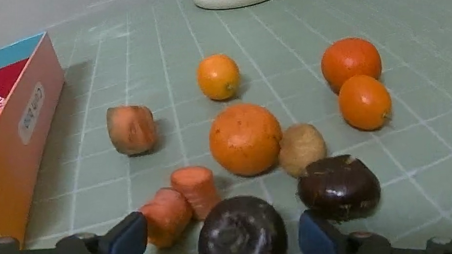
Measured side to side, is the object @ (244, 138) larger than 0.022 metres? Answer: Yes
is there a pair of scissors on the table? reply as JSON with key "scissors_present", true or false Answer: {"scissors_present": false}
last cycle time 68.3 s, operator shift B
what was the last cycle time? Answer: The last cycle time was 68.3 s.
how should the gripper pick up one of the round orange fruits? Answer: Gently, gripping around its sides
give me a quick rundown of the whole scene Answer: Several round orange fruits, some orange-brown chunks, a tan wrinkled round item and dark shiny brown round items are spread over a green surface with a pale grid of lines. An open box with orange-pink sides stands at the left edge. Dark gripper parts show along the bottom.
